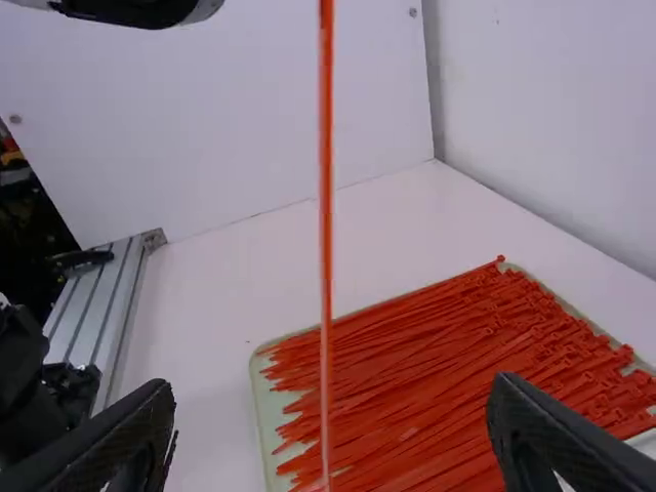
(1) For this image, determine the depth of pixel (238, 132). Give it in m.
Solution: 0.763 meters.
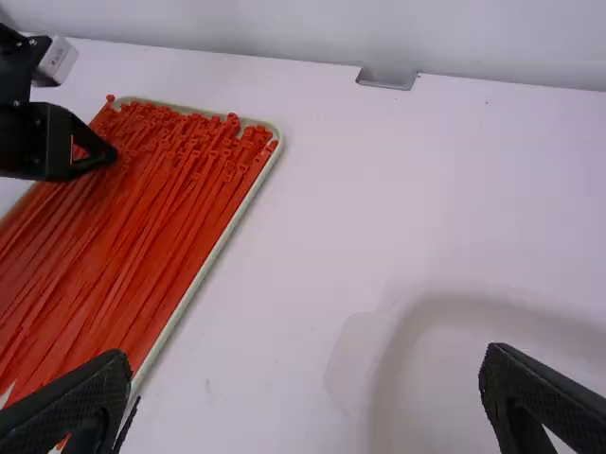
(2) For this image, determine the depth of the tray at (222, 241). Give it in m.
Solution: 0.331 meters.
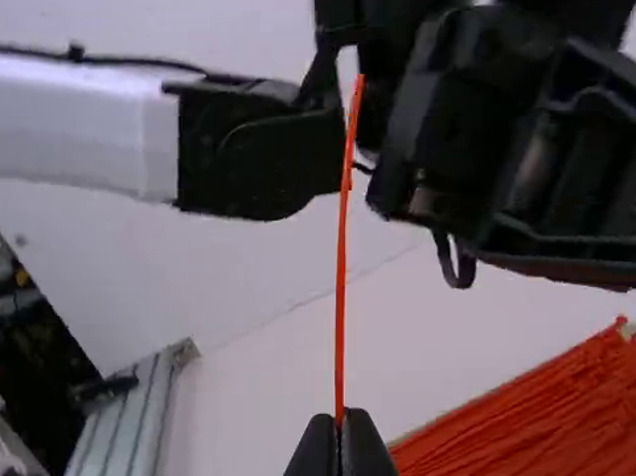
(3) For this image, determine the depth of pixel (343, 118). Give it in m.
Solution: 0.219 meters.
